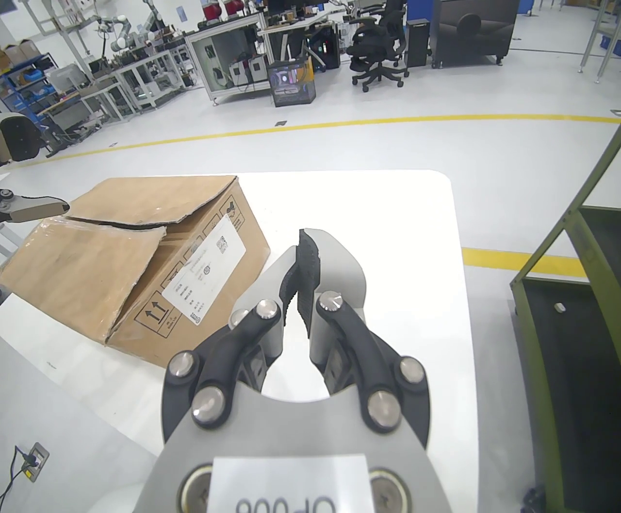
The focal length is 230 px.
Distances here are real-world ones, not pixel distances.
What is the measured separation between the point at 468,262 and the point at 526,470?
0.723 meters

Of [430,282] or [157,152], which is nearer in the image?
[430,282]

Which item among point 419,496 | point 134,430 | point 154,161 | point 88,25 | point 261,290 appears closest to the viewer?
point 419,496

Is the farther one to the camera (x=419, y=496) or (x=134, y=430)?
(x=134, y=430)

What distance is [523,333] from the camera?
0.671 meters

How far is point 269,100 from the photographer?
2.851 m

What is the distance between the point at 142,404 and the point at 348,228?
1.358 ft

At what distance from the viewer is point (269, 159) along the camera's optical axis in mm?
1933

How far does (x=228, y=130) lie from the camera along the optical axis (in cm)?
251.9

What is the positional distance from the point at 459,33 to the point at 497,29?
0.383 metres

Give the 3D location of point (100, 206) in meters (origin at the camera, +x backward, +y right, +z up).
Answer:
(-0.342, -0.301, 0.067)

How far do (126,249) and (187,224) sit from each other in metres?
0.068

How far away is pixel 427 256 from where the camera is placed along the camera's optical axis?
35.8 cm

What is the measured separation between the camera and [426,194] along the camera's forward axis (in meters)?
0.443

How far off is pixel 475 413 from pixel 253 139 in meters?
2.461

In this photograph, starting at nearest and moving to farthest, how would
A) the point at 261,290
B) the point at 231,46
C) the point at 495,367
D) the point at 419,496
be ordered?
the point at 419,496 < the point at 261,290 < the point at 495,367 < the point at 231,46

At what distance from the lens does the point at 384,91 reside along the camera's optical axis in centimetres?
236.3

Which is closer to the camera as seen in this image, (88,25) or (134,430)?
(134,430)

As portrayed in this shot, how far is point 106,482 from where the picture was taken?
75.0 cm

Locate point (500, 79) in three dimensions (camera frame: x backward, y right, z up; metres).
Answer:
(-2.058, 2.000, 1.693)

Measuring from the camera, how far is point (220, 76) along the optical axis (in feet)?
9.916

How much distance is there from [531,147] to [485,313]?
1.330 meters

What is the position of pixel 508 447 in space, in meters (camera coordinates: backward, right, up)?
(-0.587, 0.601, -0.559)
